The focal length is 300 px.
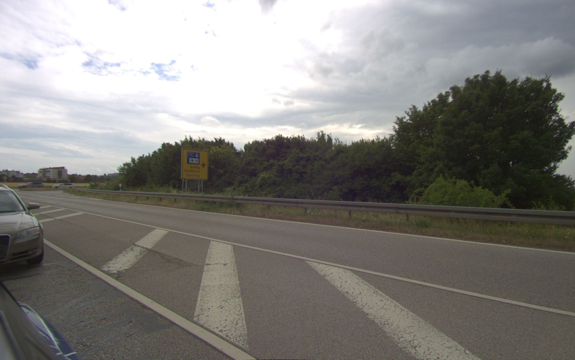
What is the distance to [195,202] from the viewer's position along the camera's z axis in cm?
1737

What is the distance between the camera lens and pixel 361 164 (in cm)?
2098

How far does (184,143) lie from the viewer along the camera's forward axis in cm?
3538

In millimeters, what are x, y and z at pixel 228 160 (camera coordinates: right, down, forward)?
(-5898, -2000, 32389)

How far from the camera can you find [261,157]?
103ft

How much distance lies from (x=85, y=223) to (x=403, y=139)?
21223 mm

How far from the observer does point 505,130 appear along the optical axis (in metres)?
16.2

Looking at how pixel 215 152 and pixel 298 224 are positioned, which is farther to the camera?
pixel 215 152

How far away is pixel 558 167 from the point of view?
14583 millimetres

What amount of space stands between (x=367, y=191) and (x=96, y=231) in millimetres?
16431

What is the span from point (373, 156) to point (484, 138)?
293 inches

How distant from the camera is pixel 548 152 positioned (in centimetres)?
1466

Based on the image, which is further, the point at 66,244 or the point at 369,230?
the point at 369,230

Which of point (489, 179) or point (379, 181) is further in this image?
point (379, 181)

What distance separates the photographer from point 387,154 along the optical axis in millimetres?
21350

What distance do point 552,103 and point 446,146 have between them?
17.5 feet

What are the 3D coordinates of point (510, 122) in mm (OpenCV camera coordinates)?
(12067, -2926, 15867)

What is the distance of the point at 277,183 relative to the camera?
25.0 meters

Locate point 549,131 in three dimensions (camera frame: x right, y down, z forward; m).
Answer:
(13.79, -2.41, 15.49)

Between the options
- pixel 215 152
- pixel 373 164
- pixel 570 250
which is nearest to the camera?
pixel 570 250

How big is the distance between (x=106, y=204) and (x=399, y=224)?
2017 centimetres

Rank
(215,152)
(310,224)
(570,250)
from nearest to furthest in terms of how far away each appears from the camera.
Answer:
(570,250) < (310,224) < (215,152)

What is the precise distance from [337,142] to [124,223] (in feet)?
67.4
